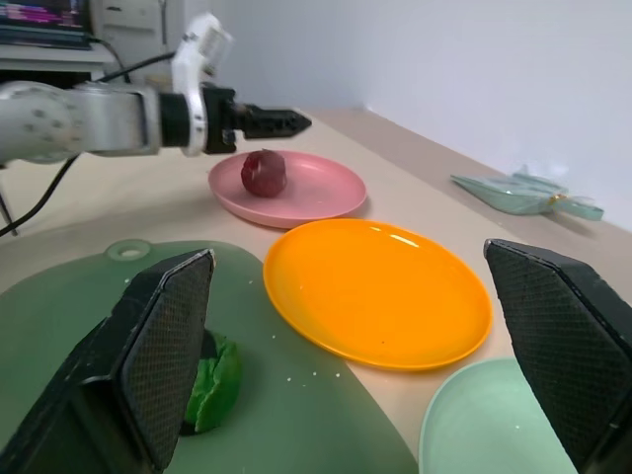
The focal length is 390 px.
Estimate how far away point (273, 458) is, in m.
0.215
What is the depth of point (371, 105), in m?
0.926
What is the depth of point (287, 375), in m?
0.262
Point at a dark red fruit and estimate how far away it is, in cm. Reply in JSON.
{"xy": [264, 173], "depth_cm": 45.2}
